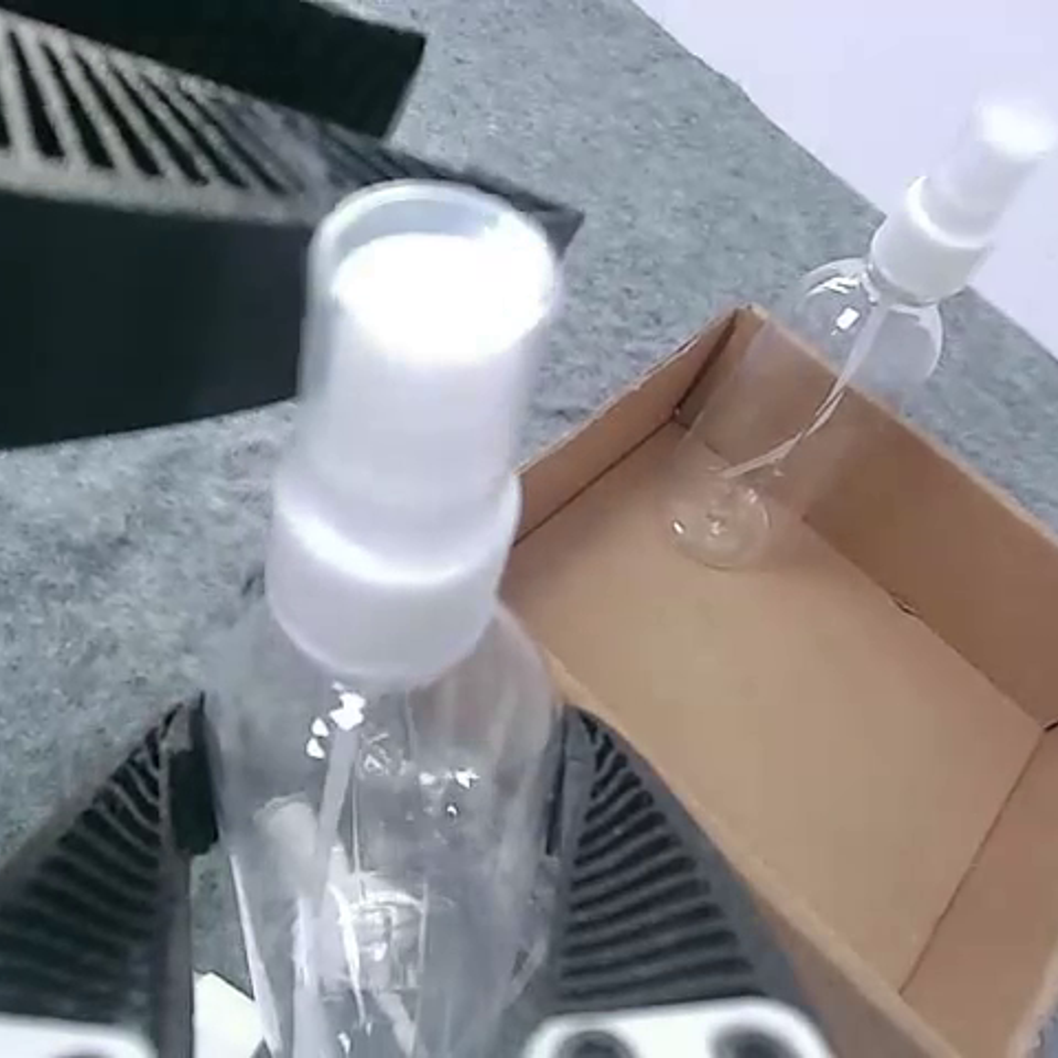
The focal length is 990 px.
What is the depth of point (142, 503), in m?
0.28
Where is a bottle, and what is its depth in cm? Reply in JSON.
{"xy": [781, 428], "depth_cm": 27.1}
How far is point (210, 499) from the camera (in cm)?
28.2
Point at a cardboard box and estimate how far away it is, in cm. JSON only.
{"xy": [878, 706], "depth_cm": 29.7}
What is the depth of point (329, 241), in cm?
7.5
